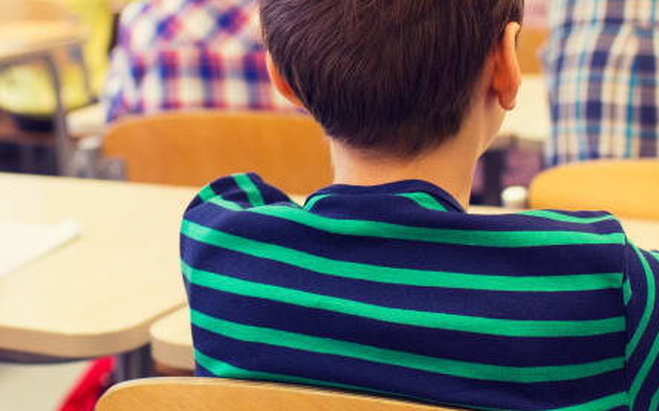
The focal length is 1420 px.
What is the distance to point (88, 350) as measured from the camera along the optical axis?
139 cm

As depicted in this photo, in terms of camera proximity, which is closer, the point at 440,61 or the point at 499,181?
the point at 440,61

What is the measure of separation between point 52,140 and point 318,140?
2.31 metres

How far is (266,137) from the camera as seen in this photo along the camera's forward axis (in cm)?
195

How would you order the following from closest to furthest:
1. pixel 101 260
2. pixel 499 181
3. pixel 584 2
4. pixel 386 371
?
1. pixel 386 371
2. pixel 101 260
3. pixel 584 2
4. pixel 499 181

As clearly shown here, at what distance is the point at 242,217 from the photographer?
1.01m

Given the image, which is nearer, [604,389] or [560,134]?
[604,389]

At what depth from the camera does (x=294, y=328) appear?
3.24 feet

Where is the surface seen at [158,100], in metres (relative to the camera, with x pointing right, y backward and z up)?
(-0.30, -2.43, 0.18)

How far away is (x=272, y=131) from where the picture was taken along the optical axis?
194cm

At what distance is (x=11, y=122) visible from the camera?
4.15 m

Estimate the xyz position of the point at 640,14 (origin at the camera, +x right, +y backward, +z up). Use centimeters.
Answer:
(45, -211, 28)

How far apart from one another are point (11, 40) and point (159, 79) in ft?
4.86

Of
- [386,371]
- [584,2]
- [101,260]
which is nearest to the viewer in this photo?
[386,371]

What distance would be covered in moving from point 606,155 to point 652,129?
8cm

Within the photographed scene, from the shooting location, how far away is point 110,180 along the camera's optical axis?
2.21 m

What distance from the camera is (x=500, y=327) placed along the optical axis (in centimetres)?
94

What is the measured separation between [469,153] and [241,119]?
936 mm

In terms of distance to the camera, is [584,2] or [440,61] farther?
[584,2]

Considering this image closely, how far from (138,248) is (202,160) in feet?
1.21

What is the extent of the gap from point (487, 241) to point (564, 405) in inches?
4.9

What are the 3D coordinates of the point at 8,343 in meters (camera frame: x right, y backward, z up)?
(-0.33, -1.43, -0.14)

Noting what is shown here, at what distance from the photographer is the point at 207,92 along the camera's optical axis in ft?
7.83
